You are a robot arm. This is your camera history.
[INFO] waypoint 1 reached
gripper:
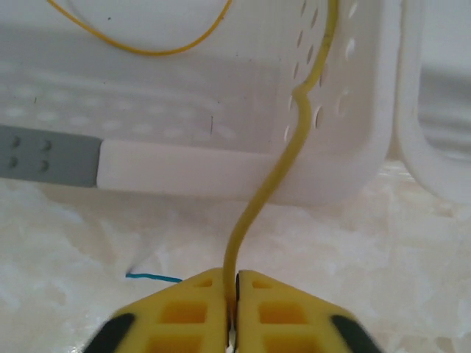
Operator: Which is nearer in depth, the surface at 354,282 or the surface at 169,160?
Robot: The nearer one is the surface at 169,160.
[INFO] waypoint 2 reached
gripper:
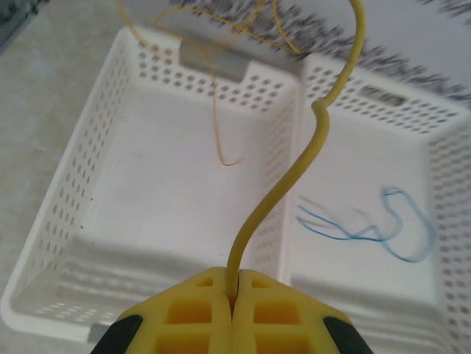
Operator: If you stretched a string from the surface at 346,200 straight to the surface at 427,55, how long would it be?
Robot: I'd say 20.3 cm.
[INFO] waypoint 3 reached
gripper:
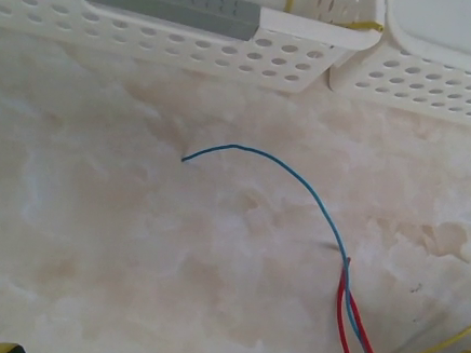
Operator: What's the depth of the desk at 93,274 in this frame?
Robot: 22.6 cm from the camera.
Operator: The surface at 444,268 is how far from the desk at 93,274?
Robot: About 23.2 cm.
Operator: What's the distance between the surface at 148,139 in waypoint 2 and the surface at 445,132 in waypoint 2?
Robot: About 42.0 cm, straight-line.
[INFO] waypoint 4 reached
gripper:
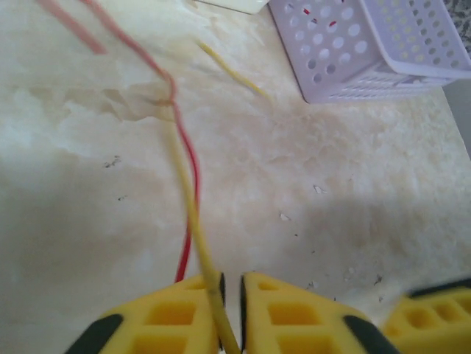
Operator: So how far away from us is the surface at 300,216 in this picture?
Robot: The surface at 300,216 sits about 22.8 cm away.
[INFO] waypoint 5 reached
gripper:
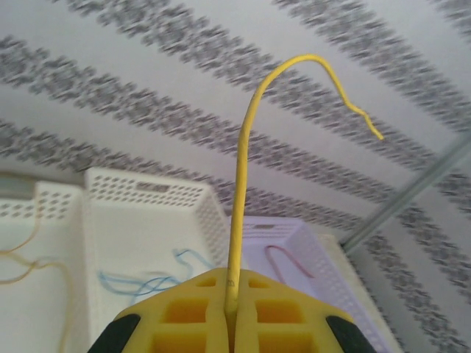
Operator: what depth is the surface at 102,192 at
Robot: The depth is 52.1 cm.
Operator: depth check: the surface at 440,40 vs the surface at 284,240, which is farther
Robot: I'd go with the surface at 284,240.
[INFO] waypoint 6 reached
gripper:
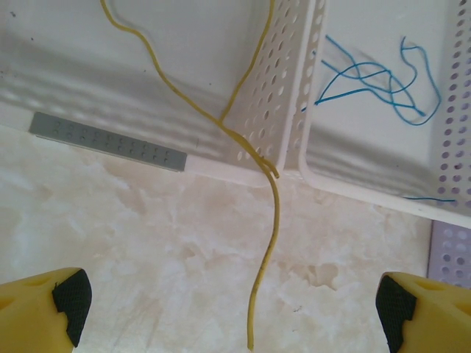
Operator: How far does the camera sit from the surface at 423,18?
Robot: The camera is 36.9 cm from the surface at 423,18.
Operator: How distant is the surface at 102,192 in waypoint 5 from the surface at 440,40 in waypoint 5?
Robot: Straight line: 68.1 cm.
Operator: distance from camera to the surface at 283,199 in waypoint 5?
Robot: Roughly 73.7 cm.
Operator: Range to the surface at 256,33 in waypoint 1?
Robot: I'd estimate 14.8 cm.
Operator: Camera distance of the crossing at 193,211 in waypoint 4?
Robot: Around 17.7 cm.
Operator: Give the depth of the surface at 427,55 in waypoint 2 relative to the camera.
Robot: Maybe 35.2 cm.
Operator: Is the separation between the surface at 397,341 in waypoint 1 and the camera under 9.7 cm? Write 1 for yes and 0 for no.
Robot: 0
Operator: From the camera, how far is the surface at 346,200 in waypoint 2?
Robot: The depth is 39.0 cm.
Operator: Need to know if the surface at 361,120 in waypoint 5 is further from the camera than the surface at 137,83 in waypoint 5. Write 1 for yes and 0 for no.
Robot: 1
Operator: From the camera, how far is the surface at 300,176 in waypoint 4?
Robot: Roughly 24.1 cm from the viewpoint.
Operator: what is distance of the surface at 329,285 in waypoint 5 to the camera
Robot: About 65.0 cm.
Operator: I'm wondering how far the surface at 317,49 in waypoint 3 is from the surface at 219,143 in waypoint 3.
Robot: Roughly 7.9 cm in a straight line.
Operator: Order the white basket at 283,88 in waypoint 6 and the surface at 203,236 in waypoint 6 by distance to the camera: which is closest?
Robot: The white basket at 283,88 in waypoint 6 is in front.
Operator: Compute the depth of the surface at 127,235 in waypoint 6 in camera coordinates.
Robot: That's 23.3 cm.
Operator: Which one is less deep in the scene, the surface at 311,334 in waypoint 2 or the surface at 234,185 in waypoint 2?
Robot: Closer: the surface at 311,334 in waypoint 2
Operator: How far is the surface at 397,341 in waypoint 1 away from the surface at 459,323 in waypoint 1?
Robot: Around 3.6 cm, point to point.
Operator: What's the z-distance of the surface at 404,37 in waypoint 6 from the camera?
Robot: Its depth is about 35.4 cm.
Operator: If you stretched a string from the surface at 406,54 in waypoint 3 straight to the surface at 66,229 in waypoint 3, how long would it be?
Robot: The distance is about 20.5 cm.
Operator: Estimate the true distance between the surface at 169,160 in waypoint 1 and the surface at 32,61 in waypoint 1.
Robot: Estimated: 12.6 cm.
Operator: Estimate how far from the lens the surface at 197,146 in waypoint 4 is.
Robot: That's 19.3 cm.
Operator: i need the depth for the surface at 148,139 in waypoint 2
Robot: 35.5 cm or so.
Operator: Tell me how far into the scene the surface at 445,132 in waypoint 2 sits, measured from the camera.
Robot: Roughly 41.8 cm from the viewpoint.
